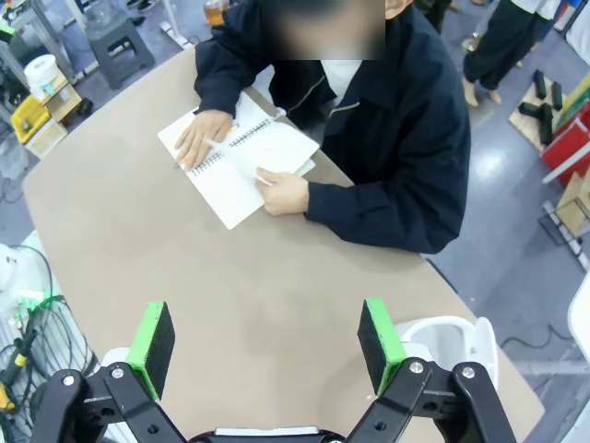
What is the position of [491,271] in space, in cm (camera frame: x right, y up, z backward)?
(93.5, -21.1, -141.8)

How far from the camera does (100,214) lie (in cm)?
65.1

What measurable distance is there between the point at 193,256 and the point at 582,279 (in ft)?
6.43

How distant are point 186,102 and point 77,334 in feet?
2.09

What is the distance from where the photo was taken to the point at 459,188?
505 millimetres

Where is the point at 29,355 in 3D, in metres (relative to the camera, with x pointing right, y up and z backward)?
(-0.720, -0.344, -0.644)

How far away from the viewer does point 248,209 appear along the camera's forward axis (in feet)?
2.08

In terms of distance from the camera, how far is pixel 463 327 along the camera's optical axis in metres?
0.43

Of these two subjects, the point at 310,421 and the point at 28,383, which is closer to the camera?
the point at 310,421

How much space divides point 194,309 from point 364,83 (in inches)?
19.30

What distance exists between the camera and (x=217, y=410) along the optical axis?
506mm

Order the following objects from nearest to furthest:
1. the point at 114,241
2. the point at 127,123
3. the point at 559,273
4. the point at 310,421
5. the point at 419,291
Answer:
the point at 310,421 < the point at 419,291 < the point at 114,241 < the point at 127,123 < the point at 559,273

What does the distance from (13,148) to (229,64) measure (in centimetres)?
203.9

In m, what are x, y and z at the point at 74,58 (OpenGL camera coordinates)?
(-1.685, 1.276, -1.892)

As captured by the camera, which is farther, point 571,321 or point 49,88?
point 49,88

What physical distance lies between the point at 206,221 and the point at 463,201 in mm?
469

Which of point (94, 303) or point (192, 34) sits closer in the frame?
point (94, 303)

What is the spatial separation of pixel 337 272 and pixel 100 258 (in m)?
0.48

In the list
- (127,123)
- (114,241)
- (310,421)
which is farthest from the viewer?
(127,123)

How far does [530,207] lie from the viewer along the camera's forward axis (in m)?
1.52

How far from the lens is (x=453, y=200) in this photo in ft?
1.68

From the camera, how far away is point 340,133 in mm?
630

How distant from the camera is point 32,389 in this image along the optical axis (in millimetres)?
626
